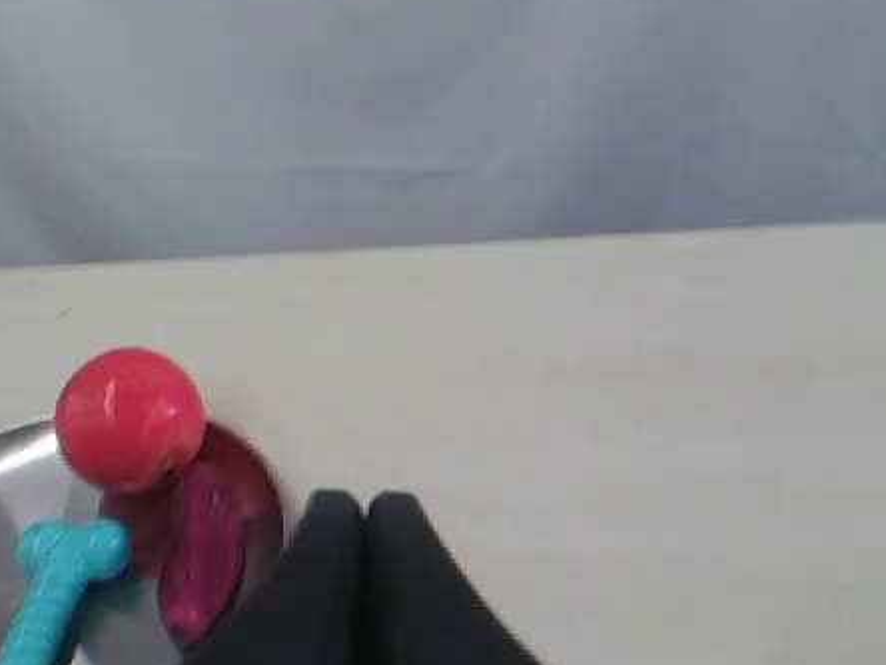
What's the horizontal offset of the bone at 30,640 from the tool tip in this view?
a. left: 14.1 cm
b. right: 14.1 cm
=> a
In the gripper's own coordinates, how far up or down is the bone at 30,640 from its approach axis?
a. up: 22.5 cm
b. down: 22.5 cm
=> b
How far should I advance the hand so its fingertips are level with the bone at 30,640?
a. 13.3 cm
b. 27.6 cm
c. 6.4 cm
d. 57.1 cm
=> b
